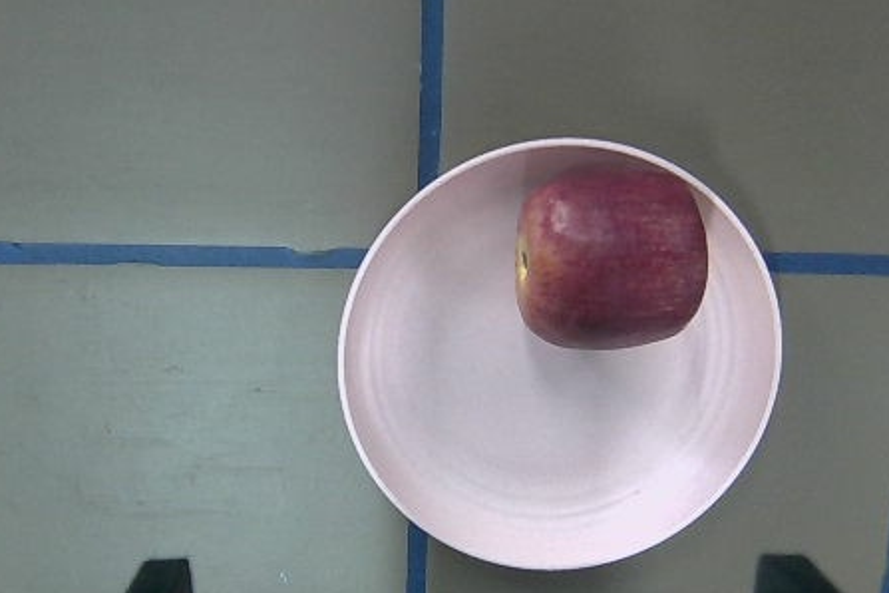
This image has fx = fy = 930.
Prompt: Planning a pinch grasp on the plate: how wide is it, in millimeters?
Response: about 196 millimetres

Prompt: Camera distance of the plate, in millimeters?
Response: about 443 millimetres

